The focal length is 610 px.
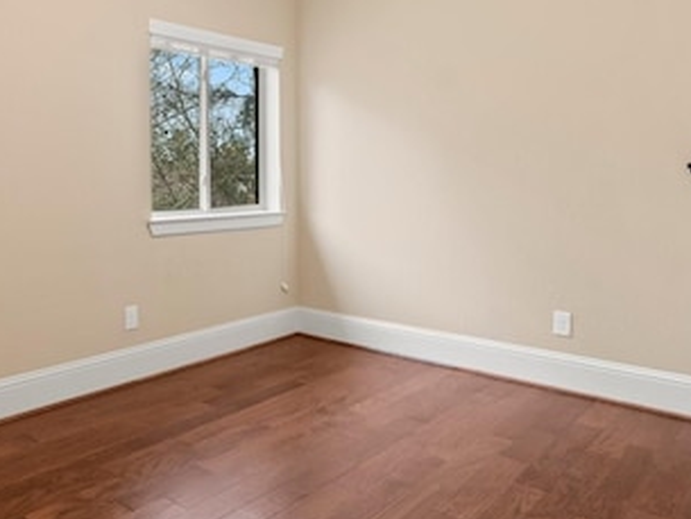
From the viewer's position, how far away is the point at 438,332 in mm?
3887

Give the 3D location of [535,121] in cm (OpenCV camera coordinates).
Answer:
(100, -77, 346)

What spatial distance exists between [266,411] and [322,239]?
1.56 m

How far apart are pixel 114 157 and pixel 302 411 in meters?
1.61

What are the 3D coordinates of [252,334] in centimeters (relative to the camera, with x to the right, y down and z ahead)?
(-64, 48, 407)

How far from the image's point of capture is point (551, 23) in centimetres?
334

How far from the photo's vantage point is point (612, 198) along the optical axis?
3322 millimetres

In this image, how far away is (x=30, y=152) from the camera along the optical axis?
268cm

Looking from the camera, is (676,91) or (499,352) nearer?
(676,91)

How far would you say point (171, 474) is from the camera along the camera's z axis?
234cm

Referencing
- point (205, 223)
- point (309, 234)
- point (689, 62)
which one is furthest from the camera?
point (309, 234)

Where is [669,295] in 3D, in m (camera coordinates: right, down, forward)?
(1.49, 0.14, 3.25)

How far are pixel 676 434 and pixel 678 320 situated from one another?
0.52 m

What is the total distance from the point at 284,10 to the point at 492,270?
7.25 feet

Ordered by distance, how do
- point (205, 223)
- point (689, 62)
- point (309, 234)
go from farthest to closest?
point (309, 234)
point (205, 223)
point (689, 62)

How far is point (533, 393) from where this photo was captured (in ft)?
11.5

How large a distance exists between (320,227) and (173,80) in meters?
1.45

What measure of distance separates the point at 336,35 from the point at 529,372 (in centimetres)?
238

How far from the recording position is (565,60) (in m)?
3.34

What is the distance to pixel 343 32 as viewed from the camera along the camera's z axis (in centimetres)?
402

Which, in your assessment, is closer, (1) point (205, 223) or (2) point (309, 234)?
(1) point (205, 223)

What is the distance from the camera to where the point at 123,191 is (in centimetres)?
314
